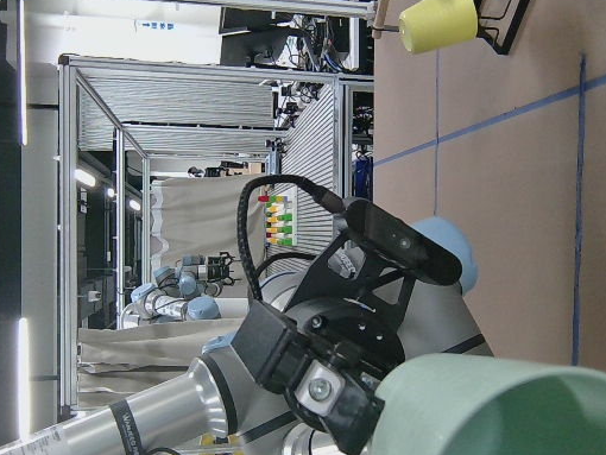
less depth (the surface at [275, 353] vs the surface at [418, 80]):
The surface at [275, 353]
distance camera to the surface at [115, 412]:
55.5 cm
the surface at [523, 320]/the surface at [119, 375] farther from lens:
The surface at [119, 375]
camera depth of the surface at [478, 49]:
86.2 cm
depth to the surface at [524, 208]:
73.0 cm
